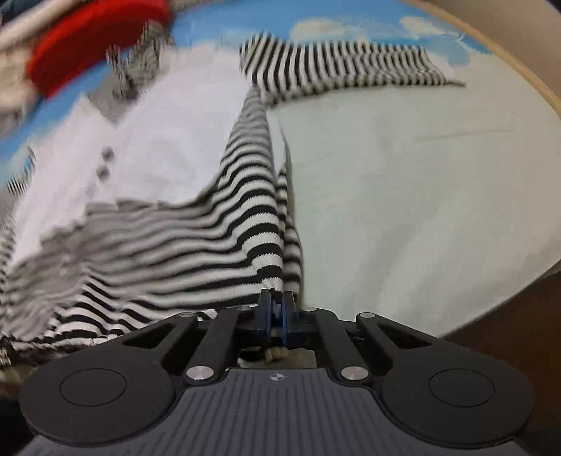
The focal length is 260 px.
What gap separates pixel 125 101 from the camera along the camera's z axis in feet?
1.323

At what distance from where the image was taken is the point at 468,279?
0.196 metres

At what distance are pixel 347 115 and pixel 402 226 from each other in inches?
6.77

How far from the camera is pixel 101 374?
0.048 meters

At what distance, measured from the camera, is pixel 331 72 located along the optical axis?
1.102 feet

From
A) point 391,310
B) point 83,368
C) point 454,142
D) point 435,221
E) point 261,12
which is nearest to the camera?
point 83,368

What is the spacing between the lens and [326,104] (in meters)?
0.326

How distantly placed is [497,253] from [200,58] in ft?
1.962

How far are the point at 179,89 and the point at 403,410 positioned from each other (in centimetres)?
49.5

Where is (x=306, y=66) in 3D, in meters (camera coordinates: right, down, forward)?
(0.042, -0.266, 0.348)

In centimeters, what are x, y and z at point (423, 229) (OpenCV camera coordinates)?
(13.8, -0.6, 22.4)

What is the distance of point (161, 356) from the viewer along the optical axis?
0.199 feet

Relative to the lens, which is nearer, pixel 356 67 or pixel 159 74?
pixel 356 67

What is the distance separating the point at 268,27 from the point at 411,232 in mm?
628

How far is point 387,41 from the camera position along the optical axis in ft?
1.378

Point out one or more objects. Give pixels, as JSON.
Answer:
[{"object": "red garment", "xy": [95, 42]}, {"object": "sweater", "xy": [168, 147]}]

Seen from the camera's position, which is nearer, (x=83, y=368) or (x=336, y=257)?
(x=83, y=368)

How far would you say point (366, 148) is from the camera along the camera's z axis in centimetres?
27.9
